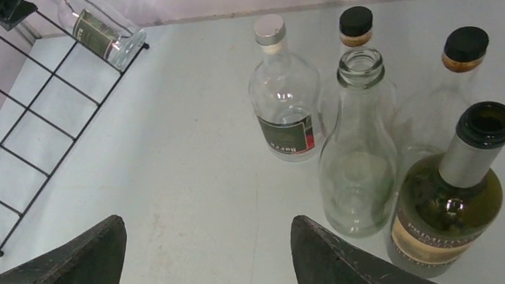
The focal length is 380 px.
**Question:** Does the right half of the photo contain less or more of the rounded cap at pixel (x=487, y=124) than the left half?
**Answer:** More.

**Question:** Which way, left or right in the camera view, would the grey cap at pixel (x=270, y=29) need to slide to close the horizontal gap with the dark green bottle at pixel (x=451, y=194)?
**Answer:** Right.

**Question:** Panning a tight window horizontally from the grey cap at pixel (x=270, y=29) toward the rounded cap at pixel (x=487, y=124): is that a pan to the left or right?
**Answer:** Right.

